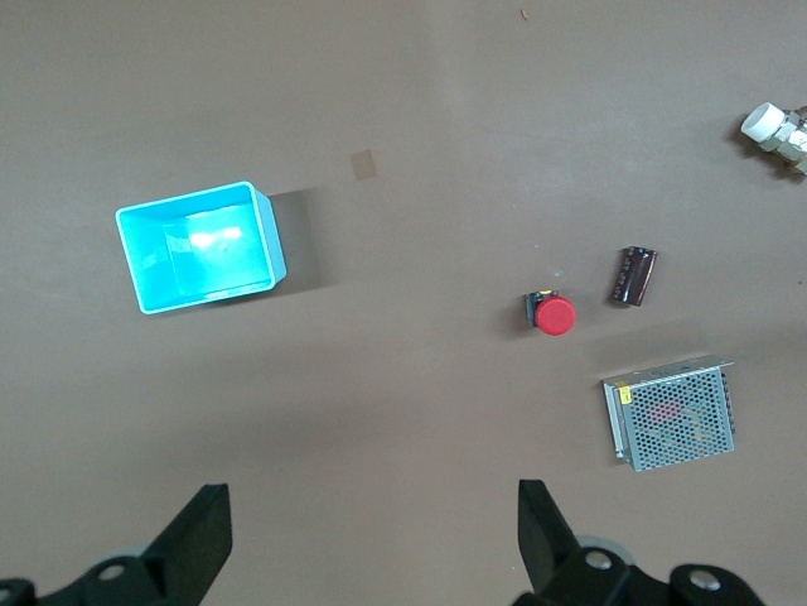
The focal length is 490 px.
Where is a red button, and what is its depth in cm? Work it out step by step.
Position in the image: (556, 314)
Opposite edges: (536, 315), (575, 315)
Size in the image = 575 - 536 = 39 px
Actual size ≈ 3.8 cm
Distance = focal length · actual size / size in the image = 490 · 3.8 / 39 = 47.7 cm
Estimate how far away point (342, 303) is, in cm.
56.2
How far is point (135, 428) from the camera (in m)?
0.590
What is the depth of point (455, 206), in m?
0.544
